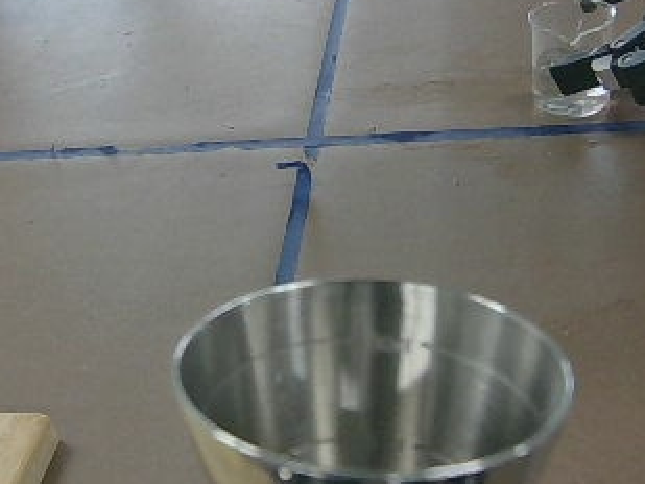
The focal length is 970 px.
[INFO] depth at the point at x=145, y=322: 49.2 centimetres
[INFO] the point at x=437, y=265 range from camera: 49.9 centimetres
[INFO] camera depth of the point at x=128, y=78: 71.0 centimetres
